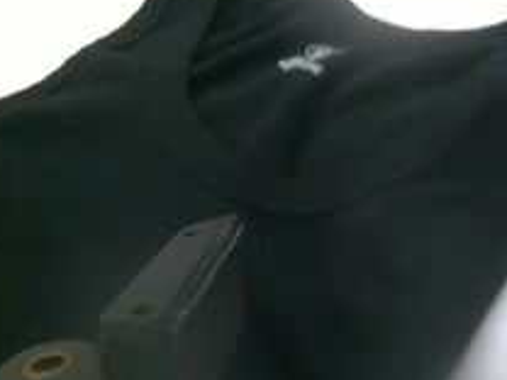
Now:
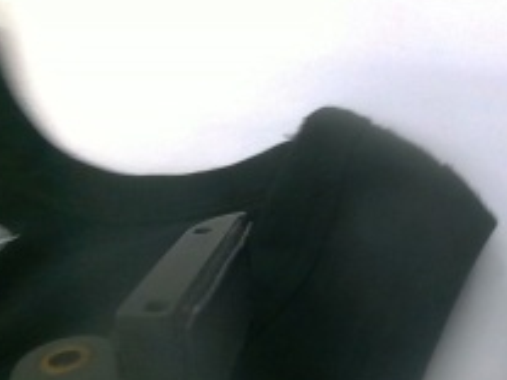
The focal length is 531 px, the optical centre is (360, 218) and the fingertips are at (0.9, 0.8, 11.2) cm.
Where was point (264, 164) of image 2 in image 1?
[495, 36]
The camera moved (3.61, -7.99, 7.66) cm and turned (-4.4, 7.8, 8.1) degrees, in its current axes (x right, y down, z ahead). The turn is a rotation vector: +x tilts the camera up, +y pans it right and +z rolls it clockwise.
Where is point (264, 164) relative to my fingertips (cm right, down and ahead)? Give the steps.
Same point in image 1: (495, 36)
Lens distortion: small
With the camera's turn undone = (495, 36) rotated by (4.4, -7.8, -8.1) degrees = (393, -19)
Parallax in y = -19 - 164 = -183 px
Pixels from centre = -19 - 218 = -237 px
Depth = (focal length * move down - pixels from centre * move ahead) / parallax = (531 * (-7.99) - (-237) * 7.66) / (-183) = (-4242.69 - (-1815.42)) / (-183) = -2427.27 / (-183) = 13.3 cm
Right of the camera = (x - centre x) * depth / focal length = (264 - 360) * 13.3 / 531 = -2.4 cm
Down from the camera = (y - centre y) * depth / focal length = (164 - 218) * 13.3 / 531 = -1.4 cm
Offset = (right, down, depth) - fingertips = (-2.4, -1.4, 13.3) - (0.9, 0.8, 11.2) = (-3.3, -2.2, 2.1) cm
If I closed now, would that point be between the fingertips? no
